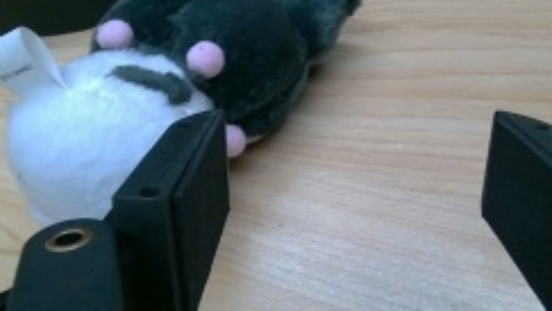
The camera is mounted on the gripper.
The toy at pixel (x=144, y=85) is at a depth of 0.130 m.
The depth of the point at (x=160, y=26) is 0.149 m.
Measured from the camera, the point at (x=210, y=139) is 0.092 m away.
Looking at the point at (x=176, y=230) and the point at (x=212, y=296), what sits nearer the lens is the point at (x=176, y=230).
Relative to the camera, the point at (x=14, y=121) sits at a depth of 0.128 m.
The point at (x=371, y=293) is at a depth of 0.135 m.
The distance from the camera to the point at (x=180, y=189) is 0.075 m.
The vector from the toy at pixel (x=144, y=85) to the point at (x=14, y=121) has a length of 0.033 m.
